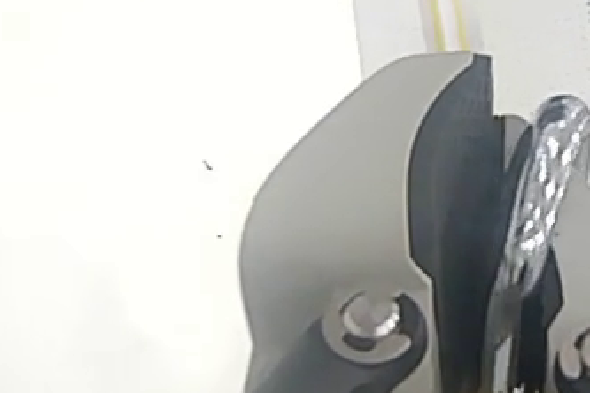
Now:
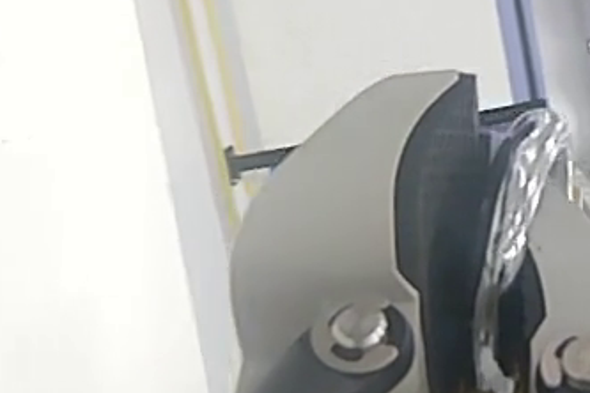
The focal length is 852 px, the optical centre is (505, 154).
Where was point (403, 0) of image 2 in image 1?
out of view
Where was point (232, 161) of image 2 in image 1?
hidden
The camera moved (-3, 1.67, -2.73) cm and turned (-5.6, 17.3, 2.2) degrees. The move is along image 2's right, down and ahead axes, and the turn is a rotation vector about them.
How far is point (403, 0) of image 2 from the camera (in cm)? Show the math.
In image 1: out of view, so can't triangulate
Estimated depth ≈ 291.1 cm
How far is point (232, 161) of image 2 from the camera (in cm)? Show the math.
In image 1: hidden, so can't triangulate
Estimated depth ≈ 315.4 cm
